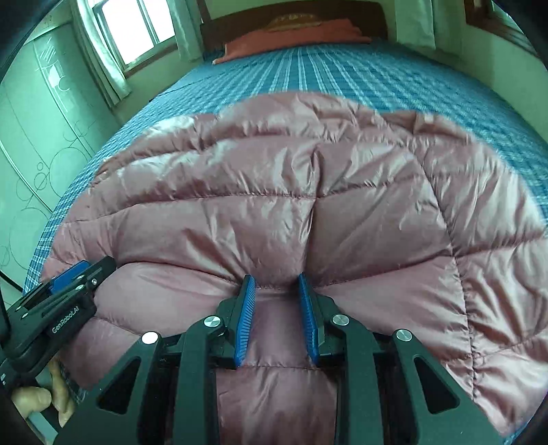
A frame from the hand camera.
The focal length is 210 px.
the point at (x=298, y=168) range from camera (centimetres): 12.9
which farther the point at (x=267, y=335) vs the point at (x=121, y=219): point at (x=121, y=219)
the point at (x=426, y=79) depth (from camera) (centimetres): 36.7
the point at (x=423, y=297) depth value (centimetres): 9.4
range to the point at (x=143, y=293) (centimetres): 10.5
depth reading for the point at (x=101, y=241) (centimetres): 12.9
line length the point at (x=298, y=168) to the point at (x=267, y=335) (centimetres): 9.9
